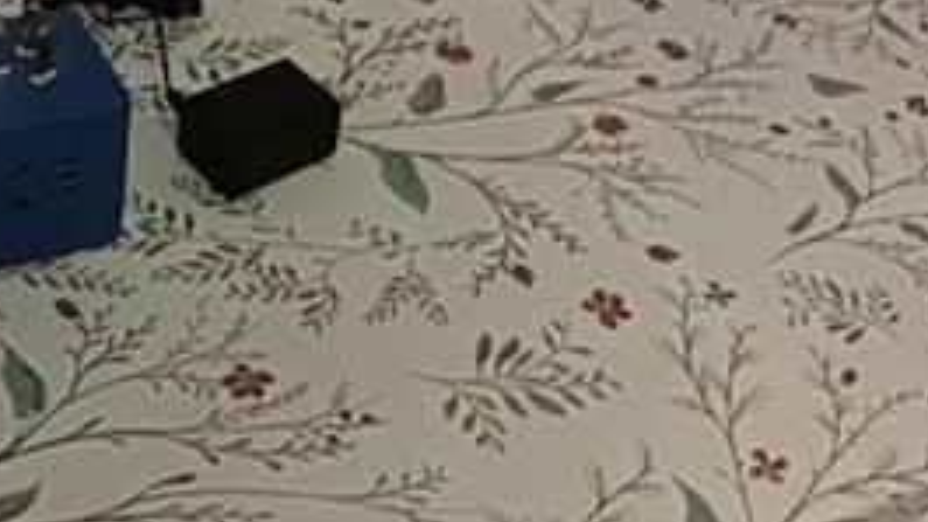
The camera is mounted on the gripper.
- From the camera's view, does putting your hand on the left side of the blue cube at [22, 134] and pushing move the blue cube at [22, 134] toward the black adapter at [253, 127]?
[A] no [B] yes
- B
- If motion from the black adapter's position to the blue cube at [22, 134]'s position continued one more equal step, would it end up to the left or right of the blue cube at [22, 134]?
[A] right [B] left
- B
